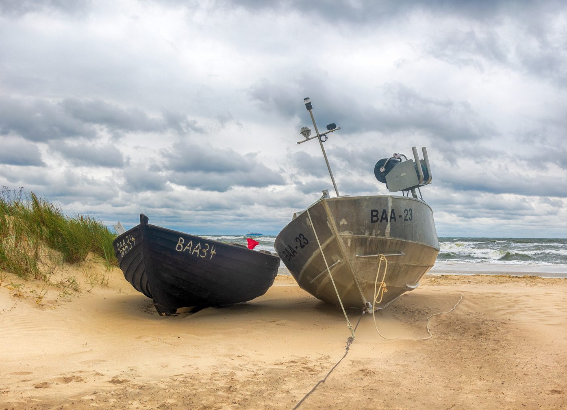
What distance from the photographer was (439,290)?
8827 mm

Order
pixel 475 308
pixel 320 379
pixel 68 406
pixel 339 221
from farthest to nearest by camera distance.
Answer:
pixel 475 308 > pixel 339 221 > pixel 320 379 > pixel 68 406

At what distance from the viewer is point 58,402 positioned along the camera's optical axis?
8.00 ft

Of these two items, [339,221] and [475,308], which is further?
[475,308]

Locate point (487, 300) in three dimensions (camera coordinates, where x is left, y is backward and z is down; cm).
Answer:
(-446, -737, 209)

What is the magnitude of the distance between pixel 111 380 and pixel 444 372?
3157 millimetres

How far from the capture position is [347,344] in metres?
4.41

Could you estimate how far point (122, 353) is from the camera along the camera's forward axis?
3.66 m

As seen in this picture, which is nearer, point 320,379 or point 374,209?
point 320,379

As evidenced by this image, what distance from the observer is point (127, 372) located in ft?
10.2

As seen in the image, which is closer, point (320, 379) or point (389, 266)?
point (320, 379)

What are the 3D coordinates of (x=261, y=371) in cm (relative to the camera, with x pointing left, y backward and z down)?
(21, -333, 162)

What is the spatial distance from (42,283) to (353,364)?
5.47m

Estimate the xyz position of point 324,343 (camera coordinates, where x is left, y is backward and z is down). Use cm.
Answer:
(-55, -455, 185)

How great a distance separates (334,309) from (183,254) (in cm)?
305

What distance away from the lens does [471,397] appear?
9.16 feet

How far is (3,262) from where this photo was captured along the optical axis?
5628 mm

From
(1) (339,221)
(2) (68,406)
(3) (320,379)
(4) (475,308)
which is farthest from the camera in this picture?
(4) (475,308)

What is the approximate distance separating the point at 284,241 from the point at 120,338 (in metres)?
2.89

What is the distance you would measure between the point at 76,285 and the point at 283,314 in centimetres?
401

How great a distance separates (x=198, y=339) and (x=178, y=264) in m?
1.40

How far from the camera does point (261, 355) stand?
3.92 meters

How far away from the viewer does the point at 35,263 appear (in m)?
6.05
